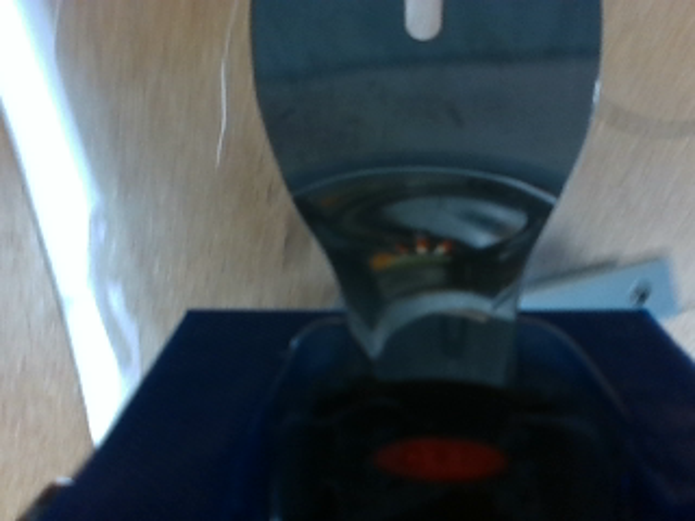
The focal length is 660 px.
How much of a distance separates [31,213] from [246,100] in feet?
0.312

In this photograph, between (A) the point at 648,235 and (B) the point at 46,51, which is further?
(A) the point at 648,235

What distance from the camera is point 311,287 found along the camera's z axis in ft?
0.919

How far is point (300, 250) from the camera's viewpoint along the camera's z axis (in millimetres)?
278

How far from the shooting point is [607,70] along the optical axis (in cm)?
28.7

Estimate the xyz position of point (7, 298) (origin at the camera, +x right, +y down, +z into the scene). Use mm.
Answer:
(-139, 15, 264)

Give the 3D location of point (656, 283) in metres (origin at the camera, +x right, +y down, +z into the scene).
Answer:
(0.105, 0.008, 0.236)

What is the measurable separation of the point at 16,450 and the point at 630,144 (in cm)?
28.8

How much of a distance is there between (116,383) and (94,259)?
0.167 ft

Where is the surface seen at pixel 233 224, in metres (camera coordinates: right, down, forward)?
(-0.052, -0.014, 0.273)

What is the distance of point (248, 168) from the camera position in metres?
0.271

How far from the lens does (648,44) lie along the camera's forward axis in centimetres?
28.8

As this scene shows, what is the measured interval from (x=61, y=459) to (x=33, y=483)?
0.048 ft

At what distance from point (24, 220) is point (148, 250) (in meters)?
0.048

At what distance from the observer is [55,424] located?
0.271 m

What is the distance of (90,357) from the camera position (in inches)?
10.59

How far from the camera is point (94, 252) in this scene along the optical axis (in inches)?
10.50

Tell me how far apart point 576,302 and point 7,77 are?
22.8 centimetres

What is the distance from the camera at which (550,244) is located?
29.3 centimetres
